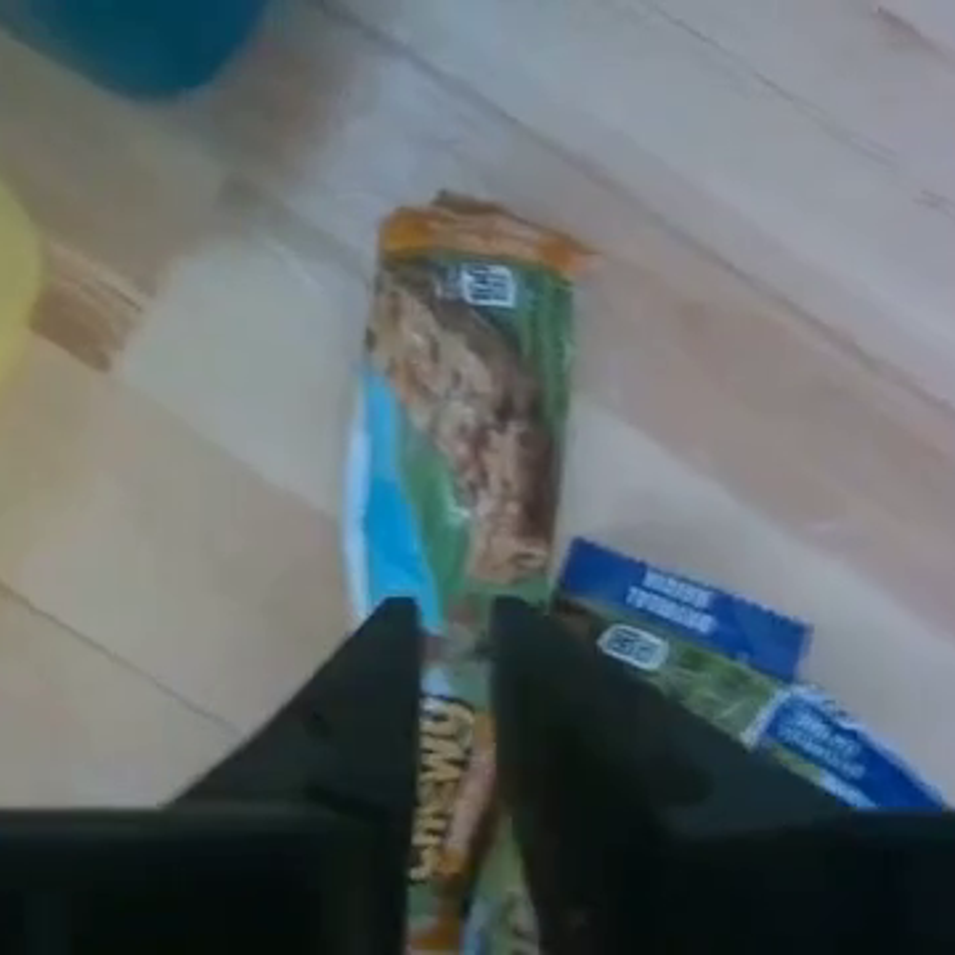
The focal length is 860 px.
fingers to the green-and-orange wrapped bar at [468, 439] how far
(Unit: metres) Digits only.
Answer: 0.04
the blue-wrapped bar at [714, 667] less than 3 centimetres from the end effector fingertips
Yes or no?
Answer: No
